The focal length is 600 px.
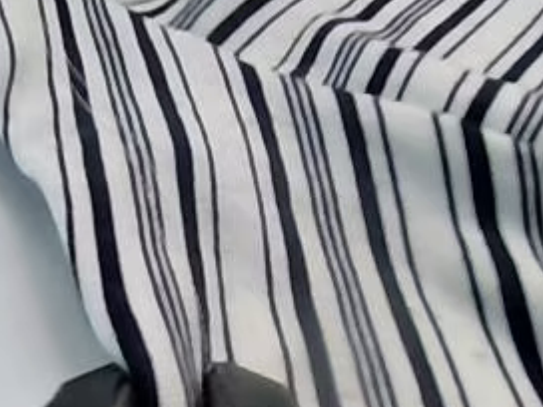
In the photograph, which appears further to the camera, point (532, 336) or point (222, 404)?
point (532, 336)

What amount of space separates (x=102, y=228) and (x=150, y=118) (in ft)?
0.103

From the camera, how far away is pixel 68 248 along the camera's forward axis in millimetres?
99

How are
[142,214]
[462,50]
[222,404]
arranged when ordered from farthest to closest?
[462,50], [142,214], [222,404]

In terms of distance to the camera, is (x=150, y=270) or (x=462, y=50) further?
(x=462, y=50)

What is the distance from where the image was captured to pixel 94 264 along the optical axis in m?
0.097

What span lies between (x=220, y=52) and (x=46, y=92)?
1.70 inches

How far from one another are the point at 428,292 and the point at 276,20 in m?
0.076

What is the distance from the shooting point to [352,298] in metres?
0.120

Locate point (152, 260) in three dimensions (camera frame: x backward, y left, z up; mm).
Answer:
(-102, 20, -9)

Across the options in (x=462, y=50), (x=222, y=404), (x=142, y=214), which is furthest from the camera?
(x=462, y=50)

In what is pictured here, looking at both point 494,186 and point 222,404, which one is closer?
point 222,404

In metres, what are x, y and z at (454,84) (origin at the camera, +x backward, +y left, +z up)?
(-0.149, -0.038, 0.024)

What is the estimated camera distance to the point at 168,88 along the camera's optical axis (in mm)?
133

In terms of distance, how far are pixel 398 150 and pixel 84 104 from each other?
6.5 centimetres

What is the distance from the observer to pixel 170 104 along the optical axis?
0.426 ft

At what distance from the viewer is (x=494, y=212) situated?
0.134 metres

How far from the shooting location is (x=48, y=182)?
0.107 m

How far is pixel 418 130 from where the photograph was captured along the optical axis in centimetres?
13.8

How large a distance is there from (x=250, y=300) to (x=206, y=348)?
0.016 metres

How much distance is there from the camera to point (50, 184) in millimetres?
107

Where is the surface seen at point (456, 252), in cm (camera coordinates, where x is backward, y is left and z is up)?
(-12.9, -3.6, -1.0)
